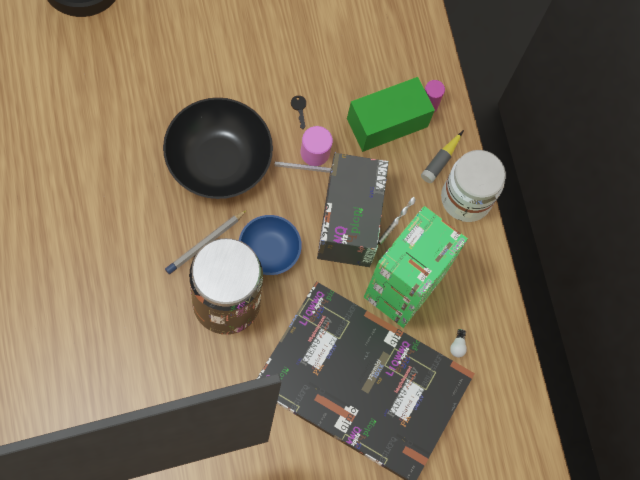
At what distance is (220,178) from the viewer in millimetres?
1510

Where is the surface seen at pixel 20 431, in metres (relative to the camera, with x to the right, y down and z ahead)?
(-0.363, 0.232, 1.394)

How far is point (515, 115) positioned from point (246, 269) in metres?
1.249

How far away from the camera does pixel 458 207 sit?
1480 millimetres

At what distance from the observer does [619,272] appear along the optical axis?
6.622ft

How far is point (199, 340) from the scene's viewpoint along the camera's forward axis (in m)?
1.445

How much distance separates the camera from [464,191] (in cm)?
143.7

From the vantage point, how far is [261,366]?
1.441 m

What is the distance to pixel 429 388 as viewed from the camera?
1.432 m

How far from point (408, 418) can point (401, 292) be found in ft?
0.553

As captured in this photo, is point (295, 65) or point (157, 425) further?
point (295, 65)

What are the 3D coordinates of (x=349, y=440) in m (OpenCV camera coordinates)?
(0.036, 0.245, 1.404)

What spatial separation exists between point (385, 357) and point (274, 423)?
0.527ft

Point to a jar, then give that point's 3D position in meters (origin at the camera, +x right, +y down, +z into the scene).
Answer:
(226,286), at (-0.107, 0.053, 1.320)

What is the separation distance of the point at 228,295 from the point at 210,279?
0.028m

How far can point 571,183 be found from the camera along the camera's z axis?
2176 millimetres

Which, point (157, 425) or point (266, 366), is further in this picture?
point (266, 366)

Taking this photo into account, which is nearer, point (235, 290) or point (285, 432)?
point (235, 290)

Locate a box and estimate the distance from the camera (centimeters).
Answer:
(353, 210), 143.0 centimeters
